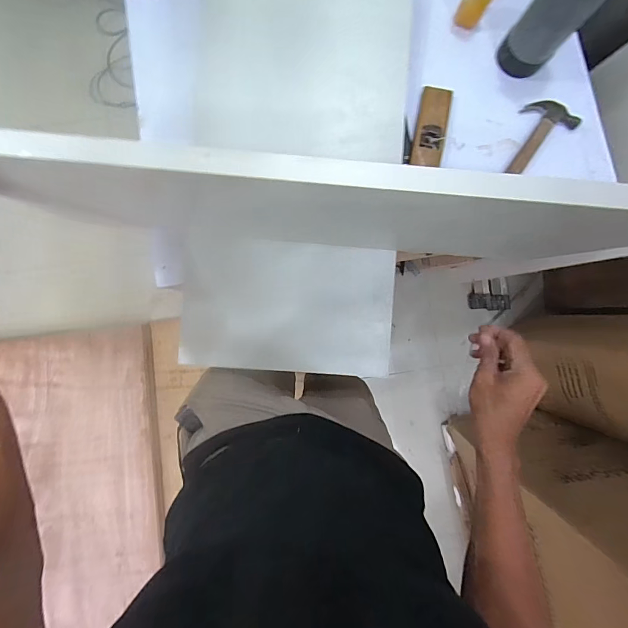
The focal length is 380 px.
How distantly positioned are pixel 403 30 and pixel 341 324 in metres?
0.555

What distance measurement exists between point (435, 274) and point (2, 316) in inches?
68.27

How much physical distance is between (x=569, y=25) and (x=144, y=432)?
161.5cm

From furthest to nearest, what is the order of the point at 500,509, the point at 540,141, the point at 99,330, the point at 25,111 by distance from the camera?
1. the point at 25,111
2. the point at 99,330
3. the point at 540,141
4. the point at 500,509

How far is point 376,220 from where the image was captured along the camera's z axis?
2.208 feet

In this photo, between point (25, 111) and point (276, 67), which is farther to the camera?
point (25, 111)

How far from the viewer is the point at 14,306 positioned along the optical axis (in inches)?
59.99

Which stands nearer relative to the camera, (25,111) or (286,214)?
(286,214)

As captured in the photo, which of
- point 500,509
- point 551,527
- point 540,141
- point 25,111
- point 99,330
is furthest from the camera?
point 25,111

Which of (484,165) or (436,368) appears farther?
(436,368)

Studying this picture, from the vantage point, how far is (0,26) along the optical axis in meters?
1.476

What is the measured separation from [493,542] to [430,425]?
112.2 centimetres

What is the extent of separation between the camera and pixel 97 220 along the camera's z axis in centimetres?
150.1

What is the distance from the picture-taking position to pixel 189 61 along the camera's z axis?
2.265 feet

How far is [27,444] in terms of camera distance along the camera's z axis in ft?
4.691

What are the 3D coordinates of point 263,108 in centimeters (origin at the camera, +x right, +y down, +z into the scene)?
(-10.0, -41.8, 72.1)

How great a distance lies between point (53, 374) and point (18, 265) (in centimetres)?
49.4

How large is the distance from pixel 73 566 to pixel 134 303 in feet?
3.057

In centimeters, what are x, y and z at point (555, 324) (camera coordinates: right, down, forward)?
(72.2, 2.1, 118.0)

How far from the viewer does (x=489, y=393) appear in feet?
1.658

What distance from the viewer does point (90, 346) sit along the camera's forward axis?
4.773 ft

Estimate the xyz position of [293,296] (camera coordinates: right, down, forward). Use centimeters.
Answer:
(-3.9, -3.9, 72.8)

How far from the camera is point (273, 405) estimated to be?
0.659 metres
